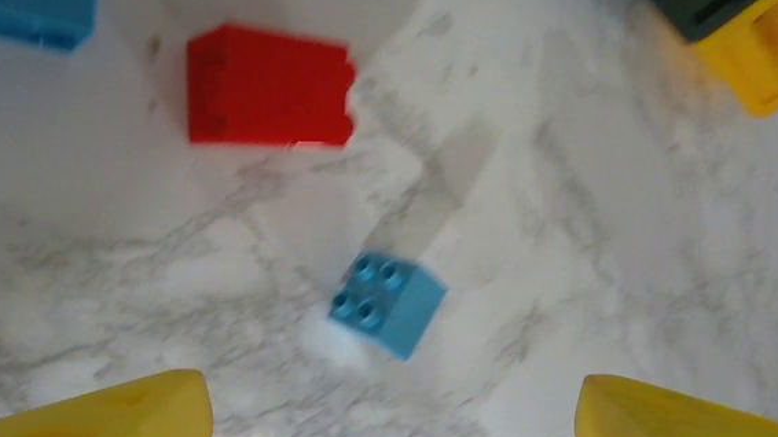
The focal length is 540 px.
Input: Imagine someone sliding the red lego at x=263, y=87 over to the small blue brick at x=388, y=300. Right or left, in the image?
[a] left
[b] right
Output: b
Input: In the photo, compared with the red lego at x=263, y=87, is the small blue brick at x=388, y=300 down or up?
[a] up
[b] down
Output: b
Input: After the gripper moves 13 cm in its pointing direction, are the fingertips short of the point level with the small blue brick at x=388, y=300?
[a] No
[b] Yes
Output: a
